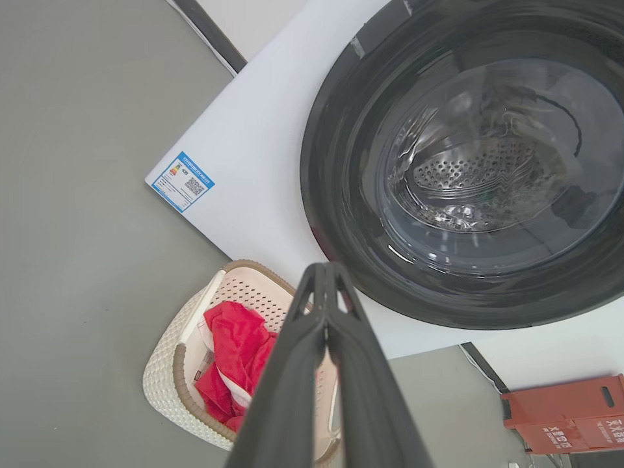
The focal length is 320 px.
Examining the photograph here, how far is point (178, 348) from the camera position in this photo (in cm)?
37.5

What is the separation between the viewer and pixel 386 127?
390 millimetres

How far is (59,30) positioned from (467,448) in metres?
1.550

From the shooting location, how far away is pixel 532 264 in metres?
0.445

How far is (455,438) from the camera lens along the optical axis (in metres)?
1.024

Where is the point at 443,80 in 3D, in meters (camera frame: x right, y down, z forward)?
(0.146, -0.172, 0.341)

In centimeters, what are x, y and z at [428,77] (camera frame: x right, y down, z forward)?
(12.8, -17.2, 33.8)

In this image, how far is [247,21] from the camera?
0.862m

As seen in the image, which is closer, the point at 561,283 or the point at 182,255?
the point at 561,283

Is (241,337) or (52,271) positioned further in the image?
(241,337)

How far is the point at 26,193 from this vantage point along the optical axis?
0.443 metres

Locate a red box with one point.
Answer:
(571, 413)

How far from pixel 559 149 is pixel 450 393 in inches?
39.64

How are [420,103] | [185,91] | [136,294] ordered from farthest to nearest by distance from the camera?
1. [185,91]
2. [136,294]
3. [420,103]

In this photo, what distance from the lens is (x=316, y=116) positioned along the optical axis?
14.85 inches

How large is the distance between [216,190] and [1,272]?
0.933 ft

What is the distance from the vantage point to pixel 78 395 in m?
0.396

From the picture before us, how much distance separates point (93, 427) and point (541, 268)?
24.46 inches
